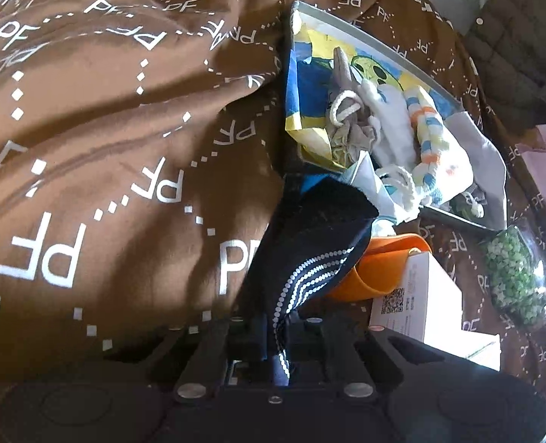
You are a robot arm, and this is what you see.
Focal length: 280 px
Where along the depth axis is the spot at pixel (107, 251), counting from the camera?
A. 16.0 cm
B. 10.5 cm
B
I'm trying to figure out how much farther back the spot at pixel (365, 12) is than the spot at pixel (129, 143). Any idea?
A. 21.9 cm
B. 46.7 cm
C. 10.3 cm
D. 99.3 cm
A
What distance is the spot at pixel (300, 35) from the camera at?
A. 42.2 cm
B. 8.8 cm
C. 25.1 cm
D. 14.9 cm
C
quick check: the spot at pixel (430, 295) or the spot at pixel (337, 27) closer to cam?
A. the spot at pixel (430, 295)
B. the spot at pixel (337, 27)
A
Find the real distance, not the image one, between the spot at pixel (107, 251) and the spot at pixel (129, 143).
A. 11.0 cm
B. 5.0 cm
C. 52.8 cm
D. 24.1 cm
B
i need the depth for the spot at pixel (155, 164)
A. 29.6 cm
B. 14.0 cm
B
